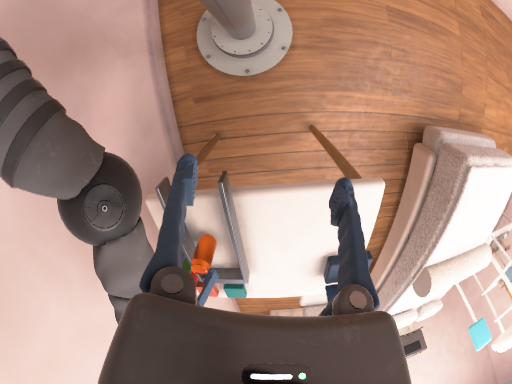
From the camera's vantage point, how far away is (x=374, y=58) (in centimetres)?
86.8

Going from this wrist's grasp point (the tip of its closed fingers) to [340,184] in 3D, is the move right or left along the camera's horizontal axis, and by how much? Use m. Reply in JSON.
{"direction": "right", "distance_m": 0.063}

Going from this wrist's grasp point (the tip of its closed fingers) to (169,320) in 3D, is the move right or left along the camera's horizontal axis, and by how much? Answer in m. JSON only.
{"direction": "left", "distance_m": 0.035}

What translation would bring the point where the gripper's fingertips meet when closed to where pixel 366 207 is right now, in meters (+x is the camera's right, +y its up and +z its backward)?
(0.301, -0.055, -0.317)

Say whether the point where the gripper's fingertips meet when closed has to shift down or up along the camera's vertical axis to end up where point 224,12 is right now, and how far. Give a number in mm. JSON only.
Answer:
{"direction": "up", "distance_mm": 521}

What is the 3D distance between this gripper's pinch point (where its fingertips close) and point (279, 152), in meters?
1.119

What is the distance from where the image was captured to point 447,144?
0.758 metres

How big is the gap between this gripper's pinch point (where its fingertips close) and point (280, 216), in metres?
0.357

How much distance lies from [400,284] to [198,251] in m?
1.716

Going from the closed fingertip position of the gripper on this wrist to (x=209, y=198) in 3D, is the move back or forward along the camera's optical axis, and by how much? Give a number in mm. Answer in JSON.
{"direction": "forward", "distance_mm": 326}

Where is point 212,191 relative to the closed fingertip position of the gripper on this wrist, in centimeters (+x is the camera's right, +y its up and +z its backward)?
(-12.4, -1.0, -33.2)

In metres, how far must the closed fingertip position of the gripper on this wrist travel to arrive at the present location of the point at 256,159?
1.135

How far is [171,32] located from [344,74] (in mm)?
1091

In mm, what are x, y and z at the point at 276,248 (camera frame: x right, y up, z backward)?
(63, -174, -588)

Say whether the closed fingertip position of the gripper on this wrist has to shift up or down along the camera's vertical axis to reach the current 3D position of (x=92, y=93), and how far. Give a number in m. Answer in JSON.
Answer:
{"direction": "up", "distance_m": 0.363}

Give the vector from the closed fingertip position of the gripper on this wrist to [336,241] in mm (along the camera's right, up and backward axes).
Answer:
(241, -166, -389)

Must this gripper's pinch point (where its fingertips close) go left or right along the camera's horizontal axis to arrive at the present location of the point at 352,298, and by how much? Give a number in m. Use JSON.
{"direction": "right", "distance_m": 0.031}

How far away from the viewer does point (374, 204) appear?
0.486m

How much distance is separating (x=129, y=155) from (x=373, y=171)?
5.065 feet

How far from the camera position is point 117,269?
0.491 ft
